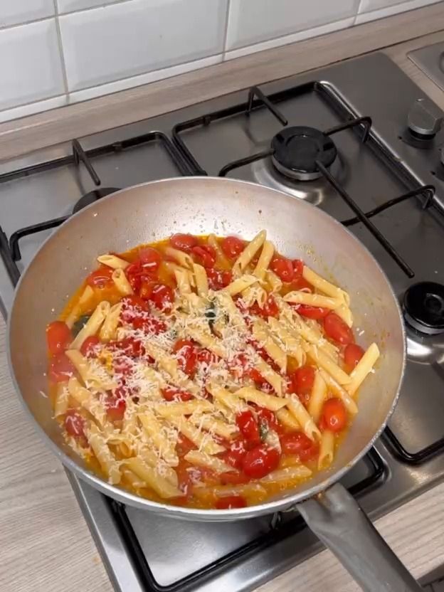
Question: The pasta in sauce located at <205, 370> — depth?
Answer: That's 84.0 centimetres.

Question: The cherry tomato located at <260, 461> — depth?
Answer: That's 77.8 centimetres.

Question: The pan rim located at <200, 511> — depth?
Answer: That's 69.9 centimetres.

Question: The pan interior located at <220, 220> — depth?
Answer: That's 93.8 centimetres.

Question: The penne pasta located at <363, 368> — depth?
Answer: That's 84.3 centimetres.

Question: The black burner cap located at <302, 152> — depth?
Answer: That's 98.1 centimetres.

